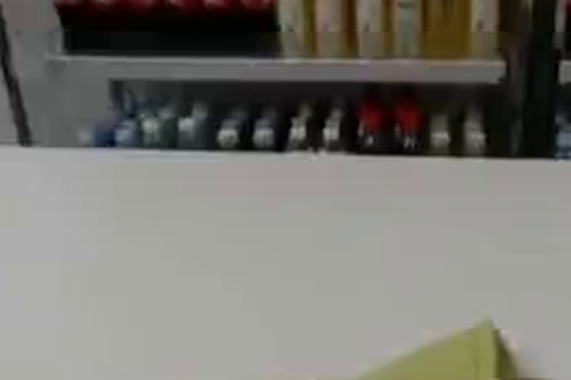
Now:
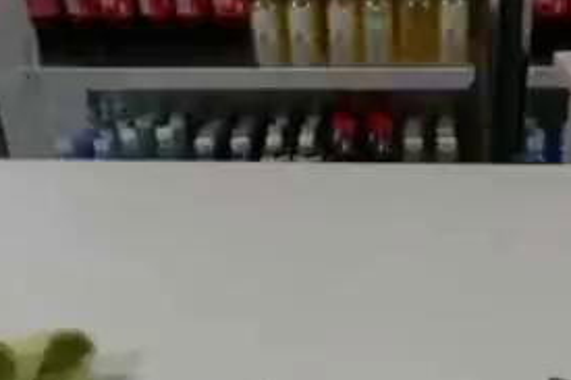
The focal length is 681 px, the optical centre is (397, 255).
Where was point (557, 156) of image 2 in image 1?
out of view
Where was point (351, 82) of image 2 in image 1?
[379, 74]
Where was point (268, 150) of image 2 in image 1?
[292, 143]
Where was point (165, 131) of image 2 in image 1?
[187, 122]
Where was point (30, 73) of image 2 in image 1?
[55, 61]
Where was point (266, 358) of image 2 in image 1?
[288, 361]
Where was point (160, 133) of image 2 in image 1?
[183, 124]
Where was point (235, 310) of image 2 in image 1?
[256, 309]
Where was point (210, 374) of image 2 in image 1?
[228, 378]
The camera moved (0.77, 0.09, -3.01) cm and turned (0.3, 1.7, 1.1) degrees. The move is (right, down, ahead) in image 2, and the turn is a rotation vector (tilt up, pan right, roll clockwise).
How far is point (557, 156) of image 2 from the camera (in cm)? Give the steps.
In image 1: out of view, so can't triangulate
Estimated depth ≈ 138.5 cm
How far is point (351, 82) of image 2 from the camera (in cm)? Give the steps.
In image 1: (379, 74)
Lens distortion: small
Without the rotation = (379, 74) rotated by (-0.3, -1.7, -1.1) degrees = (355, 78)
Shift in x = 355 - 351 = 4 px, too small to triangulate
Estimated depth ≈ 130.3 cm
